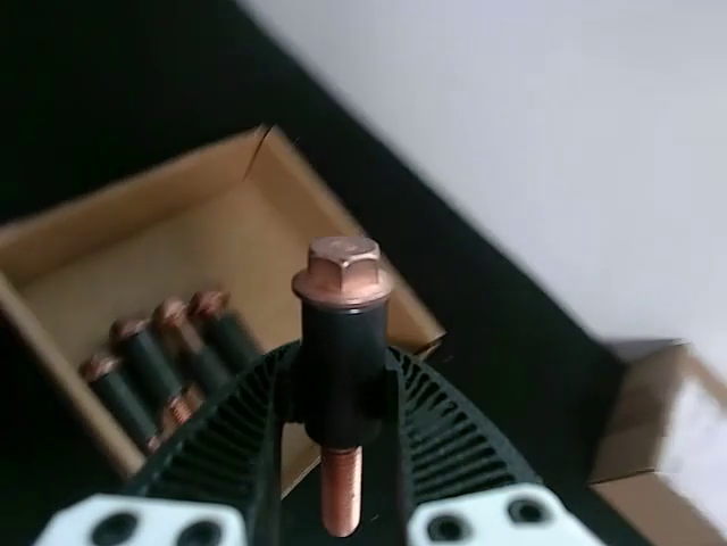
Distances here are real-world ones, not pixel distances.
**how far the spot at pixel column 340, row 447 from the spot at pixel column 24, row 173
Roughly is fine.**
Roughly 248mm.

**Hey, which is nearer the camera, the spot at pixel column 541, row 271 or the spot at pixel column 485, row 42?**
The spot at pixel column 485, row 42, by the look of it.

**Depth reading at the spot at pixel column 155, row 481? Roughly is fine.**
83mm from the camera.

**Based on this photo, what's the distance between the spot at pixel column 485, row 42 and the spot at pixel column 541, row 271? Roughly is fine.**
Straight line: 180mm.

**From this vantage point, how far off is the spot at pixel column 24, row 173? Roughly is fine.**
About 271mm from the camera.

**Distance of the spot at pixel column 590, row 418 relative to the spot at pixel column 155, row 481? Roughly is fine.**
The distance is about 347mm.

